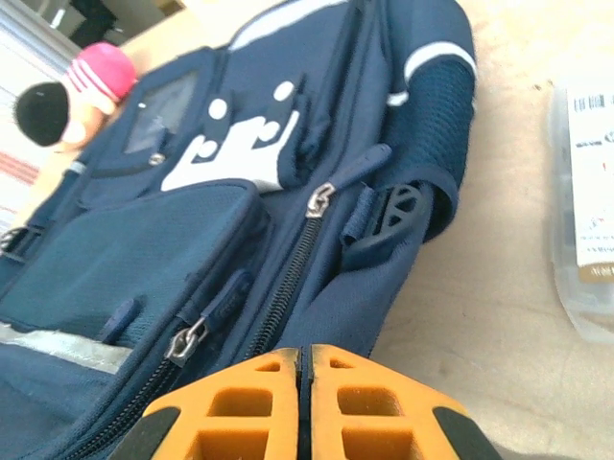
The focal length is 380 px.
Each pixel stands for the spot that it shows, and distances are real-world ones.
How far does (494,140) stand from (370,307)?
0.150 meters

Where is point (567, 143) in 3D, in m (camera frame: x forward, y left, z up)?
(0.186, -0.130, 0.042)

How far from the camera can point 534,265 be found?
0.608 feet

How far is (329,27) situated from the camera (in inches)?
9.72

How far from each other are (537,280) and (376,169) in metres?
0.096

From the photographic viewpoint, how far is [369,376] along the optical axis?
2.92 inches

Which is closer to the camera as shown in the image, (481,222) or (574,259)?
(574,259)

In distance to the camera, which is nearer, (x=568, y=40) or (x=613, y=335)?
(x=613, y=335)

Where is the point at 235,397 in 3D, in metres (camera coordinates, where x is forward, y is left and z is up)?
(0.072, 0.013, -0.032)

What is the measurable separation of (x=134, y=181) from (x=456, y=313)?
10.28 inches

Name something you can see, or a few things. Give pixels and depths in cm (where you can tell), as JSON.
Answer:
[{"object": "printed label", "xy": [597, 225], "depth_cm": 16.2}, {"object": "student bag", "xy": [230, 249]}, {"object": "clear packet", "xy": [585, 192]}, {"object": "barcode", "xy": [592, 101], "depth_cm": 18.6}]

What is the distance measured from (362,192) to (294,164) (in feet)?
0.169

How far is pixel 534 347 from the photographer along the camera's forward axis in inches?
6.76

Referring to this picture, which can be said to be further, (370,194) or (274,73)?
(274,73)

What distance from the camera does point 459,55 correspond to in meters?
0.184

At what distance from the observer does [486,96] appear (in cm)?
24.0

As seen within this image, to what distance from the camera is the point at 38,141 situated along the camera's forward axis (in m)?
0.516

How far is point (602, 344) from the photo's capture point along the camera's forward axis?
160 millimetres
